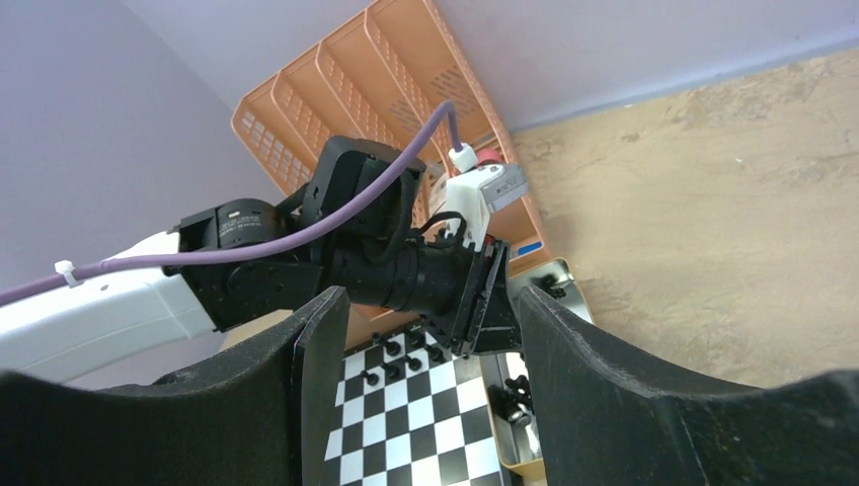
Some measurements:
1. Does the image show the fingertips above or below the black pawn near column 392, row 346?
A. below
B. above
B
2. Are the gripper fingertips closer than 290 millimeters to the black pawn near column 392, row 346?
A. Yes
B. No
B
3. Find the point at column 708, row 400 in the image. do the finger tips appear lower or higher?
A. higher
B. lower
A
